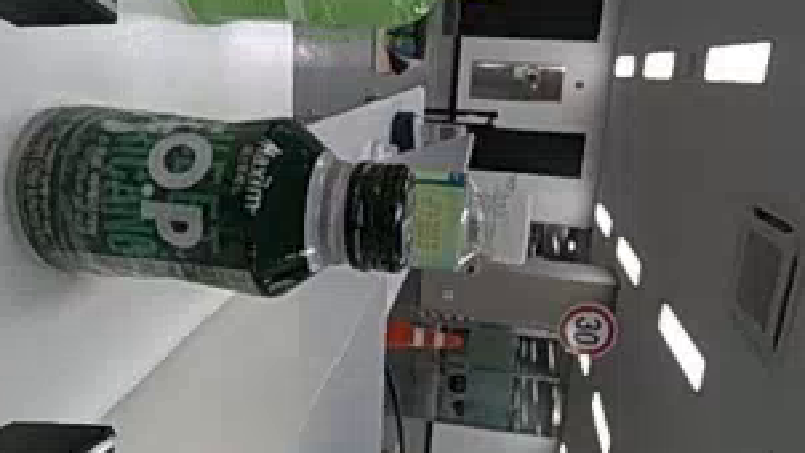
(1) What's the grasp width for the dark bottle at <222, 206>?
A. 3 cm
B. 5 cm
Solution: B
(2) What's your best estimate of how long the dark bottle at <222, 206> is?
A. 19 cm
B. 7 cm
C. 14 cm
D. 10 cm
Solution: C
